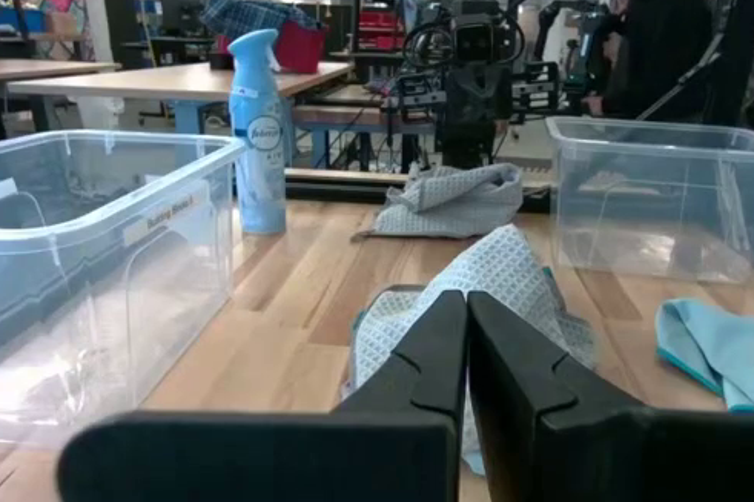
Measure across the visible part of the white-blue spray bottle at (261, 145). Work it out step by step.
True size ~ 24.1 cm
Opposite edges: (251, 32), (270, 232)
Size in pixels = sqrt((270 - 251)**2 + (232 - 32)**2) = 201 px
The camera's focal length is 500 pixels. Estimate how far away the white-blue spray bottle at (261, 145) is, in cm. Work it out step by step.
Depth = focal length * true size / size in pixels = 500 * 24.1 / 201 = 60.0 cm
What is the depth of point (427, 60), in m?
0.578
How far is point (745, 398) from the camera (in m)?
0.351
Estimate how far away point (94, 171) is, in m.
0.461
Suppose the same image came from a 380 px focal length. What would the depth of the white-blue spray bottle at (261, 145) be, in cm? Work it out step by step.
Depth = focal length * true size / size in pixels = 380 * 24.1 / 201 = 45.6 cm
